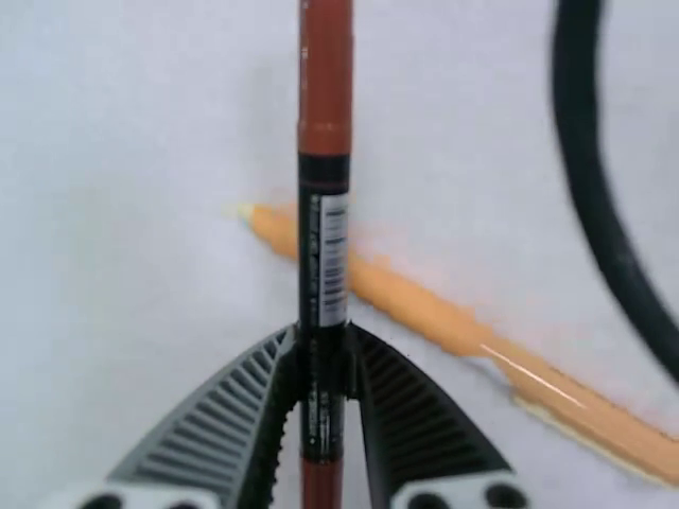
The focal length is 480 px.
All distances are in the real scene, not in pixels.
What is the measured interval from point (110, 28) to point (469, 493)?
16.4 centimetres

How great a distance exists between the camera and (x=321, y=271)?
0.11 metres

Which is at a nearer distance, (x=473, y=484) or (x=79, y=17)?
(x=473, y=484)

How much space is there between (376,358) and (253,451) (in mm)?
38

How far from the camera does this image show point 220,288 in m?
0.18

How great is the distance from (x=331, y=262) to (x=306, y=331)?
0.76 inches

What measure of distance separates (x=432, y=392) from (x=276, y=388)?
0.114 ft

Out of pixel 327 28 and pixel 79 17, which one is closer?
pixel 327 28

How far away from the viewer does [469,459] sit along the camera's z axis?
0.09m

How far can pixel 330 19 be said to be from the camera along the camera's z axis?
96 mm

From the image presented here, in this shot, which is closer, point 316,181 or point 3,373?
point 316,181

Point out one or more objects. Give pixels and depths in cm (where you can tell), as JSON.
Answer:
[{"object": "pen", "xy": [324, 107], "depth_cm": 9.9}, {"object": "pencil", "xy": [423, 313]}]

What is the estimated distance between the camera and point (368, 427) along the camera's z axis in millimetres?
99

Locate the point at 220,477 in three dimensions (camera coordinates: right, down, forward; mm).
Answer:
(-21, 39, 84)

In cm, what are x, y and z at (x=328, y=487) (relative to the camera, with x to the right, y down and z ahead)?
(-0.3, 6.3, 13.2)

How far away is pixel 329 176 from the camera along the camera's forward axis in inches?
4.11

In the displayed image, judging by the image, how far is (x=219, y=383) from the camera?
105 mm

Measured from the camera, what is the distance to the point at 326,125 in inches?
3.94
